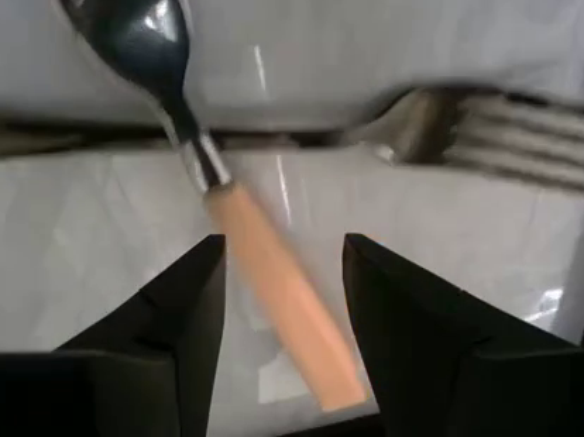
Which way, up or down in the wrist camera picture, should the jaws move so they point straight at the dark fork at (536, 141)? Answer: That's a move up.
Measured only along the gripper's pointing direction, how far away from the fingertips is the dark fork at (536, 141)? Answer: 3.5 cm forward.
find the forward offset of the orange-handled fork at (275, 288) from the fingertips along the approach axis Answer: The orange-handled fork at (275, 288) is 3.2 cm ahead.
need the TCP aimed at the orange-handled fork at (275, 288), camera frame up or down? Answer: Needs to go down.
Should you shift left or right to be lined up with the dark fork at (536, 141)? Answer: That's right.
Sideways, where's the orange-handled fork at (275, 288) compared to the fingertips? Answer: 0.3 cm to the left, approximately.
